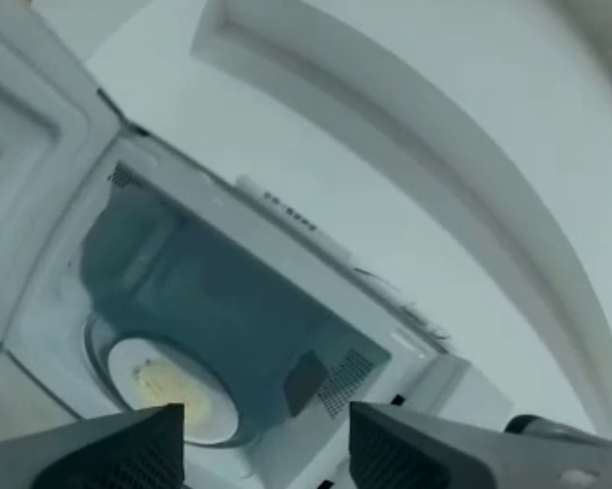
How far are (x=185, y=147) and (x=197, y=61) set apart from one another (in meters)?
0.252

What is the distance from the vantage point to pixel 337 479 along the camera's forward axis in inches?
7.04

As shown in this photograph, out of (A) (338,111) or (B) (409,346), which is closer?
(B) (409,346)

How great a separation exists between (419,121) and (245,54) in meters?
0.458

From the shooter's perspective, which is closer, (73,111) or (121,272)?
(73,111)

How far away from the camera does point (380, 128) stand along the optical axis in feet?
2.068

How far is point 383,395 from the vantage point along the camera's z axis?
0.200 metres

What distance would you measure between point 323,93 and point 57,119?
610 millimetres

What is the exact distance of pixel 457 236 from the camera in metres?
0.639

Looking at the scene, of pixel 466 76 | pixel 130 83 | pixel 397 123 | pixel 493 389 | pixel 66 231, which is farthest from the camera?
pixel 397 123

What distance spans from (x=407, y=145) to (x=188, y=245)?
1.861 feet

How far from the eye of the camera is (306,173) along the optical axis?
1.897ft

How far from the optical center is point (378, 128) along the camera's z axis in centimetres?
62.9

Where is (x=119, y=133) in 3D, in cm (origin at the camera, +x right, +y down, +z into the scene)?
(-14.3, -9.3, 17.1)

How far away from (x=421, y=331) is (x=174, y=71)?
738 mm

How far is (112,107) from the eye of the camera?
151mm

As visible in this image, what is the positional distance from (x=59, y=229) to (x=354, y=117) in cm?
63.2

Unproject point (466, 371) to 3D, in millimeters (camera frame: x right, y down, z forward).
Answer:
(135, 100, 184)

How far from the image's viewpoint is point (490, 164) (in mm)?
554

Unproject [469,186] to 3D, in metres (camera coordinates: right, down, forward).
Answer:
(0.445, -0.165, 0.662)

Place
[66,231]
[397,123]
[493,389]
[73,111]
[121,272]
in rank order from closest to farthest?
[73,111] < [66,231] < [493,389] < [121,272] < [397,123]

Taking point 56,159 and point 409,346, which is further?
point 409,346

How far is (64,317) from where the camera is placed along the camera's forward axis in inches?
7.71
